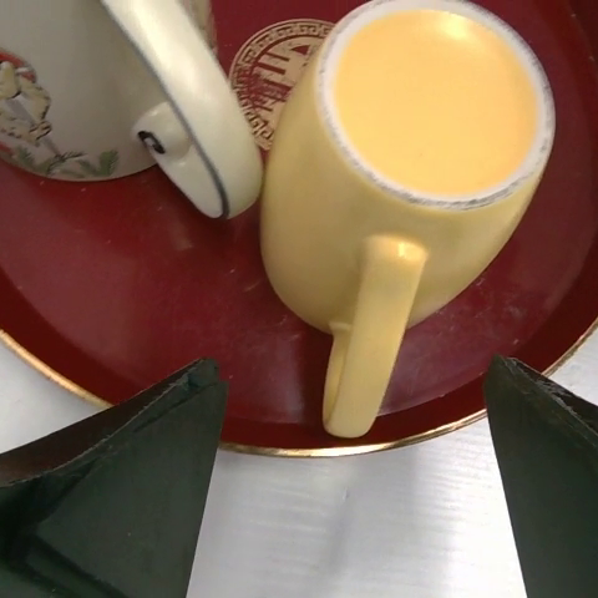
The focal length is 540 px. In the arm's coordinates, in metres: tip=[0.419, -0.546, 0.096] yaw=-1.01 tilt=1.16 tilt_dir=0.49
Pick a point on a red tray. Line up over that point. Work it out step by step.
Red tray: pixel (115, 283)
Going straight down, the gripper lands at: (361, 370)
Error right in the picture ≈ -0.084 m
Error up in the picture ≈ 0.039 m
Picture right, in the arm's axes = (cos(yaw), sin(yaw)) = (cos(-1.01), sin(-1.01)) = (0.532, -0.847)
Picture up, in the arm's axes = (-sin(yaw), cos(yaw)) = (0.847, 0.532)
Move = error right × picture right + error up × picture up = -0.084 × (0.532, -0.847) + 0.039 × (0.847, 0.532) = (-0.012, 0.092) m
New position = tip + move = (0.419, -0.546) + (-0.012, 0.092) = (0.407, -0.454) m
Length of the move = √((-0.012)² + 0.092²) = 0.093 m
Lined up already (within 0.02 m)? 0.093 ≥ 0.02, so no
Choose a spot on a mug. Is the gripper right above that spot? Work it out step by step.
Mug: pixel (411, 143)
Going straight down, the gripper lands at: (361, 370)
Error right in the picture ≈ 0.005 m
Error up in the picture ≈ 0.044 m
Picture right, in the arm's axes = (cos(yaw), sin(yaw)) = (cos(-1.01), sin(-1.01)) = (0.532, -0.847)
Picture up, in the arm's axes = (-sin(yaw), cos(yaw)) = (0.847, 0.532)
Move = error right × picture right + error up × picture up = 0.005 × (0.532, -0.847) + 0.044 × (0.847, 0.532) = (0.040, 0.019) m
New position = tip + move = (0.419, -0.546) + (0.040, 0.019) = (0.459, -0.527) m
Length of the move = √(0.040² + 0.019²) = 0.044 m
Lined up (within 0.02 m)? 0.044 ≥ 0.02, so no
